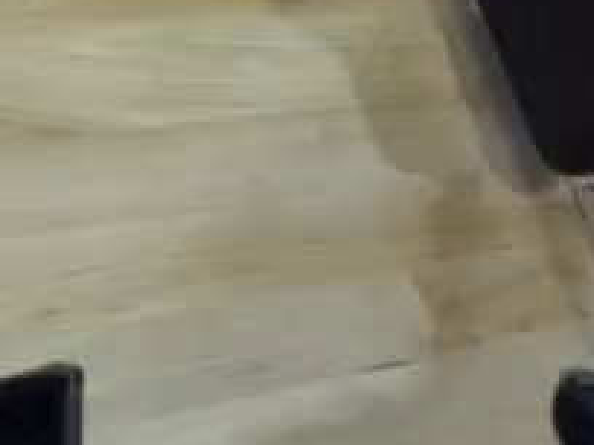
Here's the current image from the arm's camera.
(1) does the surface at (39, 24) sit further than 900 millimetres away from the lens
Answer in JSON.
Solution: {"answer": false}
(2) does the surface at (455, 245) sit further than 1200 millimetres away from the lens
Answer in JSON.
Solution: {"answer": false}
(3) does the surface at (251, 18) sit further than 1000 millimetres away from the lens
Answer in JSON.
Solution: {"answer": false}
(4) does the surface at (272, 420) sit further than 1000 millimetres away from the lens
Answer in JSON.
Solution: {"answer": false}
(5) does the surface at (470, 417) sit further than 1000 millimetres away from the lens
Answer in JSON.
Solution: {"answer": false}
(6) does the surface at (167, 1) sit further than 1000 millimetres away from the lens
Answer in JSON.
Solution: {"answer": false}
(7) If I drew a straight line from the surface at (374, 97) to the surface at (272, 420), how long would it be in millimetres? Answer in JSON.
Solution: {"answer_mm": 195}
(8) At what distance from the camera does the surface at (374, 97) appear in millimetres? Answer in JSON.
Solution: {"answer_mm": 596}
